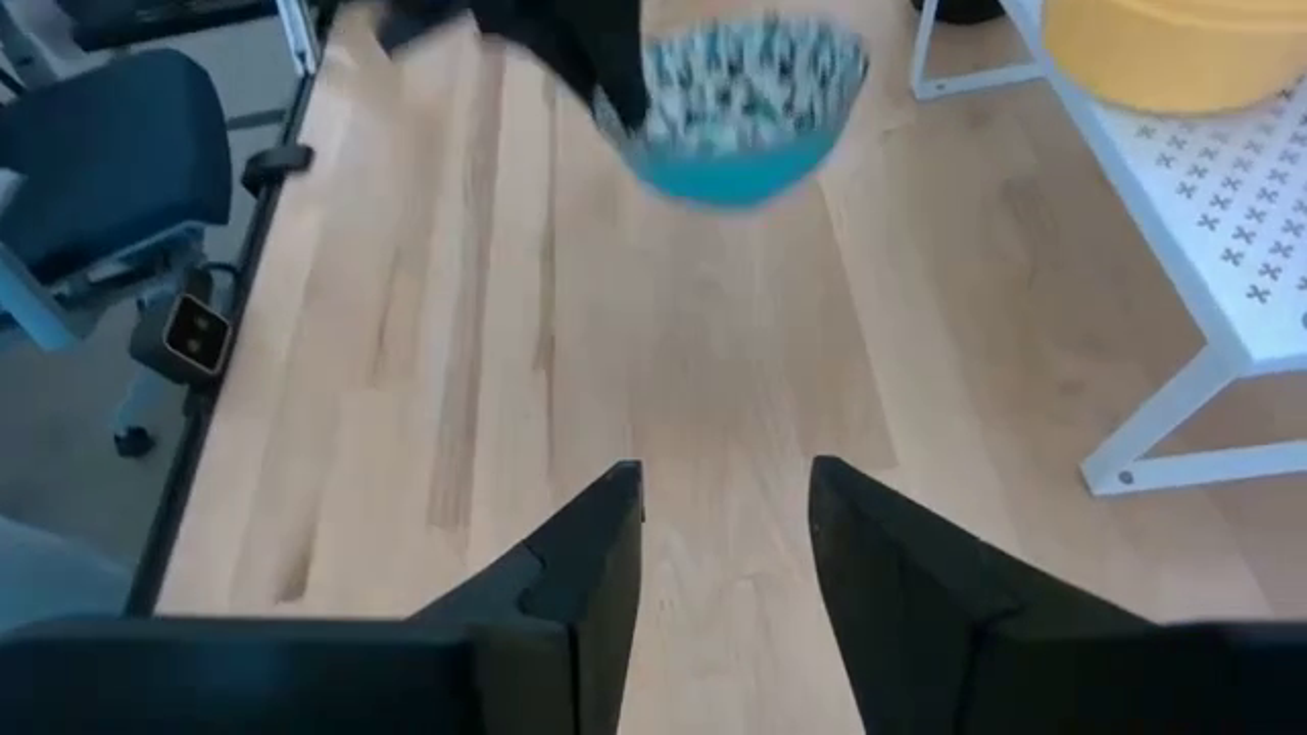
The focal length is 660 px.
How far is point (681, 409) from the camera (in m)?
0.38
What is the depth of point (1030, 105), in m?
0.46
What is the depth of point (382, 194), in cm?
51.6
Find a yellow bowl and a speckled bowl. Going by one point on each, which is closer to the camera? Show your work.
Yellow bowl: at (1165, 60), depth ≈ 23.3 cm
Speckled bowl: at (756, 80), depth ≈ 29.5 cm
Compare the depths: 23.3 < 29.5
Closer: yellow bowl
